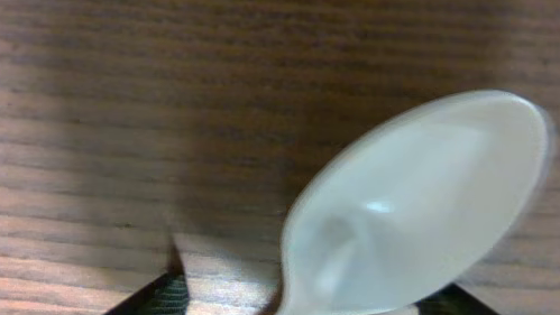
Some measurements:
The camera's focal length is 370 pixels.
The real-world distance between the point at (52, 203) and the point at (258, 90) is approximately six centimetres.
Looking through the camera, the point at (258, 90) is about eight centimetres away.
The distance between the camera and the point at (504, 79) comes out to seven centimetres.
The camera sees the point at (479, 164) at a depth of eight centimetres.
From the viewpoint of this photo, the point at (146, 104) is eight centimetres away.
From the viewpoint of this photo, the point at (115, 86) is eight centimetres away.
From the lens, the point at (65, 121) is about eight centimetres away.
